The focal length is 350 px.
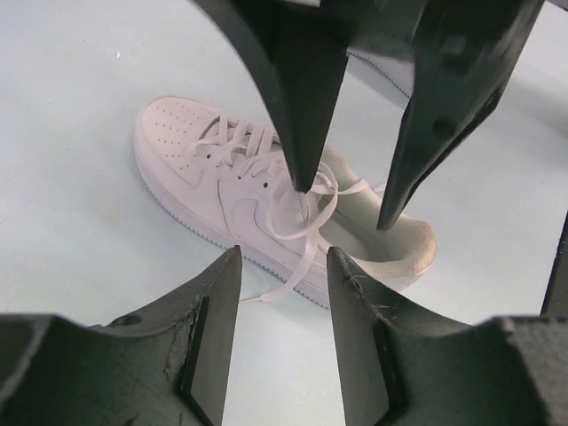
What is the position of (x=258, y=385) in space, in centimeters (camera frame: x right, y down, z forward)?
(-2.3, 13.7, 27.8)

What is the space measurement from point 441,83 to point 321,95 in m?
0.080

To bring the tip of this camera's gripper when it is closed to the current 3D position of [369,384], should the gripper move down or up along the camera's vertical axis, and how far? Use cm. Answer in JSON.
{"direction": "down", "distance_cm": 2.0}

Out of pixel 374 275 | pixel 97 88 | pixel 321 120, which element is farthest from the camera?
pixel 97 88

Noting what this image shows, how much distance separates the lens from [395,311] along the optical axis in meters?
0.084

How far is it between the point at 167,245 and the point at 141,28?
0.922 feet

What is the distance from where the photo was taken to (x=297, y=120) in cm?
15.8

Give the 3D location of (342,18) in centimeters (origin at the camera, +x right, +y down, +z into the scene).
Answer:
(2.0, -7.3, 12.6)

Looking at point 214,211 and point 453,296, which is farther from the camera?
point 453,296

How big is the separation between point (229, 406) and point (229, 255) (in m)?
0.190

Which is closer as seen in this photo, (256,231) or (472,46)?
(472,46)

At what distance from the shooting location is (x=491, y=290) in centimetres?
34.1

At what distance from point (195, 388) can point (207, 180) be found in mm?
216

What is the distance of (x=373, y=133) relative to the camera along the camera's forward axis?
398 millimetres

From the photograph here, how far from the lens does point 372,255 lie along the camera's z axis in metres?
0.301

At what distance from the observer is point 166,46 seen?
1.343 feet

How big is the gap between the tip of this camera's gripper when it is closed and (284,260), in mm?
120

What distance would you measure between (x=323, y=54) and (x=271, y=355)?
233 mm

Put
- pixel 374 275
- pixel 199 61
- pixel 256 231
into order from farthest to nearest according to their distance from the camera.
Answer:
pixel 199 61 → pixel 256 231 → pixel 374 275

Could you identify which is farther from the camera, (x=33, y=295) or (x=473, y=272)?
(x=473, y=272)

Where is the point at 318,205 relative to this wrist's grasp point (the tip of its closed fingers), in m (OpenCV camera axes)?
(0.023, -0.024, 0.086)

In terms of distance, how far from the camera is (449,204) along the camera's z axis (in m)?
0.374

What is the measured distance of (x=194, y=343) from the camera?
78 mm

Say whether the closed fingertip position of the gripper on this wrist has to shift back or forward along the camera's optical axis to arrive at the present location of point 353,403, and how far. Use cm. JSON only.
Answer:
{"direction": "back", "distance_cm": 5.3}

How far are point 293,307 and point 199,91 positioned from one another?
0.257 metres

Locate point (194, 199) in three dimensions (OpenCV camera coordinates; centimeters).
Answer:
(-7.7, -1.4, 29.1)

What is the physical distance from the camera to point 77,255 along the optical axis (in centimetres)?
30.0
